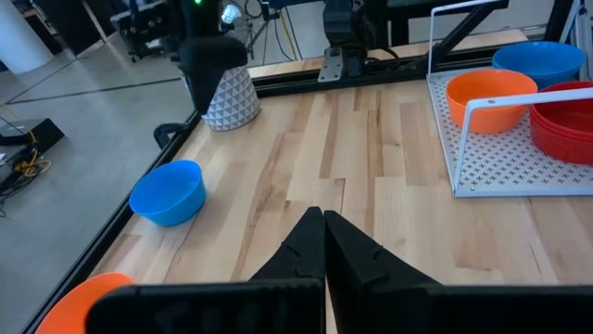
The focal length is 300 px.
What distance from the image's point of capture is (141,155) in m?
2.338

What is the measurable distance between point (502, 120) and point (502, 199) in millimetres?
124

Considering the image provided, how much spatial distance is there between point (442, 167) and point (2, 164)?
3.302m

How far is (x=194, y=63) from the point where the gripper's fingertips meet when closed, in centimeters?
24.2

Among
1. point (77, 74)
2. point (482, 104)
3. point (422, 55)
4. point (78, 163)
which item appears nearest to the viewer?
point (482, 104)

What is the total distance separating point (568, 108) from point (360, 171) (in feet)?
0.998

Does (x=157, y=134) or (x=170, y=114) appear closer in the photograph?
(x=157, y=134)

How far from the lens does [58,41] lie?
4.596 m

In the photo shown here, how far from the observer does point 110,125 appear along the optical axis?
2.861 metres

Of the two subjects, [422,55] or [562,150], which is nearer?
[562,150]

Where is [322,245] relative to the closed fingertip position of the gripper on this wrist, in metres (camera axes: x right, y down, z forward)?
(-0.004, 0.000, -0.034)

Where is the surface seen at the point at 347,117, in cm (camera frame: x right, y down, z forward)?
(9.3, -10.0, 57.6)

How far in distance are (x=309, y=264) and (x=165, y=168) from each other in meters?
0.507

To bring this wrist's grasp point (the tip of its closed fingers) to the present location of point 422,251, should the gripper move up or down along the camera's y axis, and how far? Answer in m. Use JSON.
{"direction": "down", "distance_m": 0.076}

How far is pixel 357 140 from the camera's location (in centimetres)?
52.0

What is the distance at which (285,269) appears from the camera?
0.064 meters

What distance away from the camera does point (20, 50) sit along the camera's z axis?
4.191m

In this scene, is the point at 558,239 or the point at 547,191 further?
the point at 547,191

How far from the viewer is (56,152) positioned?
106.75 inches

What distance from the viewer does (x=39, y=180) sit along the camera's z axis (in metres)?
2.430

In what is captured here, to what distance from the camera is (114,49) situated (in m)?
4.797

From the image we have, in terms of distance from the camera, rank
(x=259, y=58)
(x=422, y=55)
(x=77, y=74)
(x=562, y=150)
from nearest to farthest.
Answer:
(x=562, y=150) → (x=422, y=55) → (x=259, y=58) → (x=77, y=74)

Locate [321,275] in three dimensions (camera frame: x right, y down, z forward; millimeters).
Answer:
(5, 22, 63)

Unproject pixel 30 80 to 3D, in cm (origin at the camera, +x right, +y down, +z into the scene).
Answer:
(-379.3, -126.1, 418.7)

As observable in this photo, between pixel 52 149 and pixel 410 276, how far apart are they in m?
3.568

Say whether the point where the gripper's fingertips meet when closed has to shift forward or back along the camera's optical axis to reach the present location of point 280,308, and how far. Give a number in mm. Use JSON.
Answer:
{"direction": "back", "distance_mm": 74}

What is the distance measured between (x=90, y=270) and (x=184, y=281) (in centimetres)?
16.5
